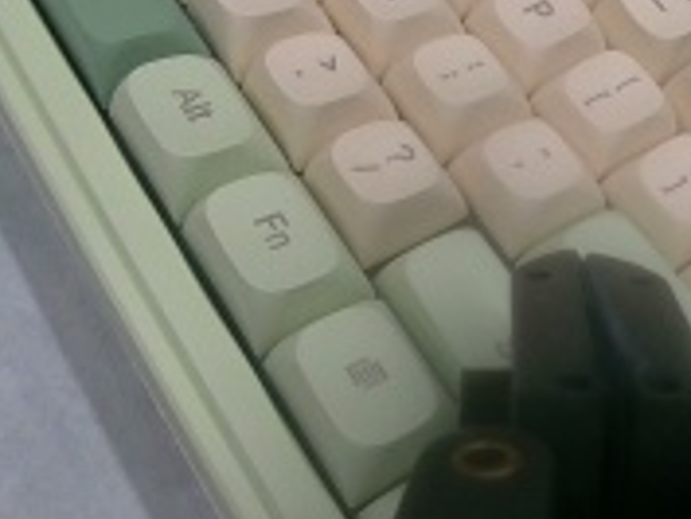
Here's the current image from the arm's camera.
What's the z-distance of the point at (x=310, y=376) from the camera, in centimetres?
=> Approximately 10.4 centimetres.
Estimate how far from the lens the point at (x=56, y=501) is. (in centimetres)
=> Approximately 12.5 centimetres.
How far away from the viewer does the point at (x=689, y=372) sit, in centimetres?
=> Approximately 7.3 centimetres.
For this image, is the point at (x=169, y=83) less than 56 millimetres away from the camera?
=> No.
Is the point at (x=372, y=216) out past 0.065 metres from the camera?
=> Yes.
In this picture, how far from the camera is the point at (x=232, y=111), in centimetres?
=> Approximately 12.6 centimetres.
